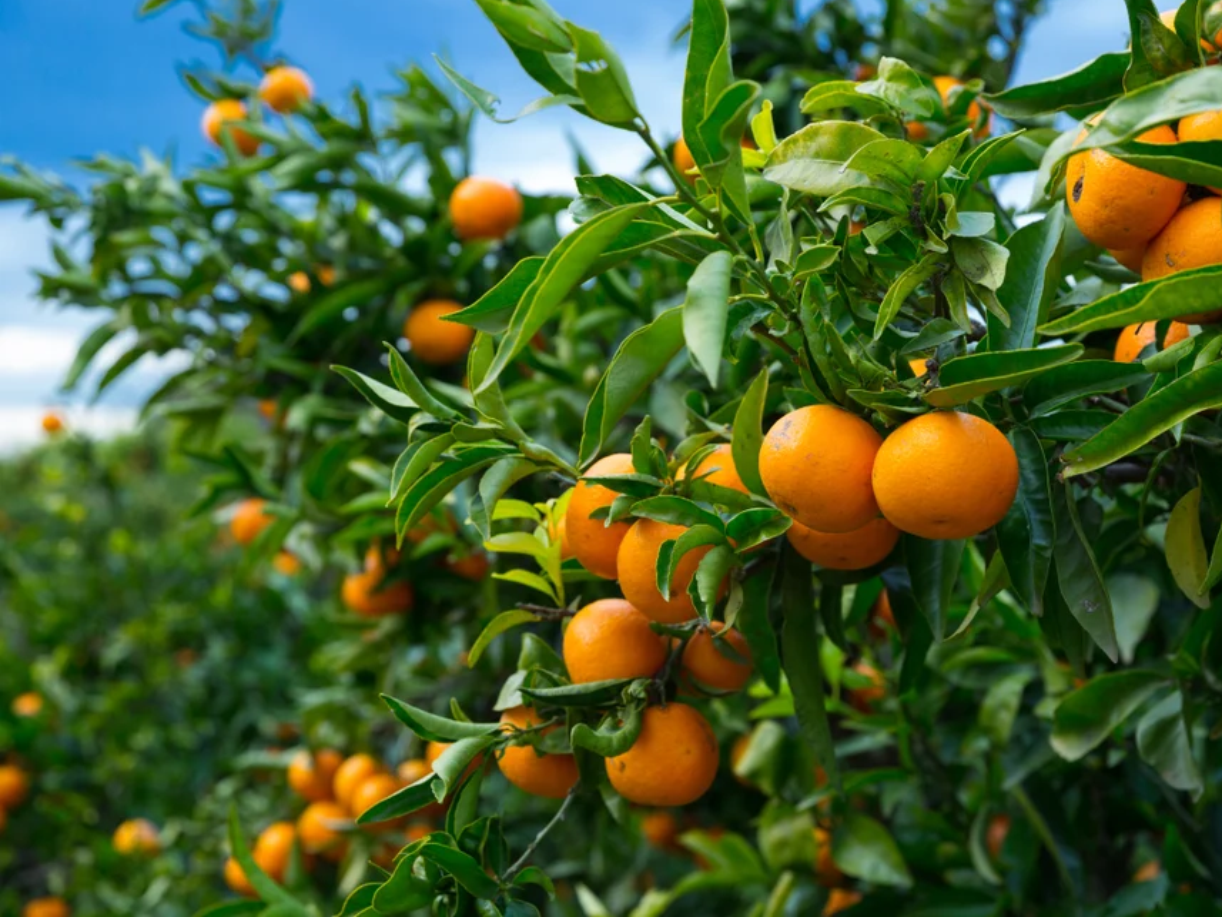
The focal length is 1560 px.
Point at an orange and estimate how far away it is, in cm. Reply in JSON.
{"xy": [946, 477], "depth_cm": 71.5}
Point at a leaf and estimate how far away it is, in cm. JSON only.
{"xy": [1179, 298], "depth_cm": 67.0}
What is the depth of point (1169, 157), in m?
0.686
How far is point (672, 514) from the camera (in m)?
0.788
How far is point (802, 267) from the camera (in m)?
0.755
